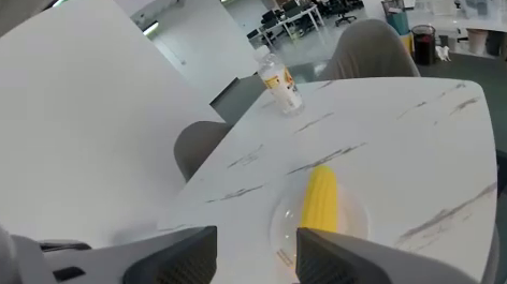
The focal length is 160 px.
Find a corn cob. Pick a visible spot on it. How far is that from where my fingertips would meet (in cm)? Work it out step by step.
Where the fingertips would meet: at (243, 227), depth ≈ 10.7 cm
Corn cob: at (320, 197), depth ≈ 20.7 cm
Forward = object depth - fingertip depth = 20.7 - 10.7 = 10.0 cm
Right of the fingertips ≈ 9.8 cm
Down from the fingertips ≈ 1.0 cm
Distance = sqrt(forward^2 + right^2 + down^2) = sqrt(10.0^2 + 9.8^2 + 1.0^2) = 14.0 cm
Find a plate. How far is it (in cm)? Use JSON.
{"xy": [285, 223], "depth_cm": 25.8}
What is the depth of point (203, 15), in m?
3.245
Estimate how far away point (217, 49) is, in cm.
363.0
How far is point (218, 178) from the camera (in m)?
0.463
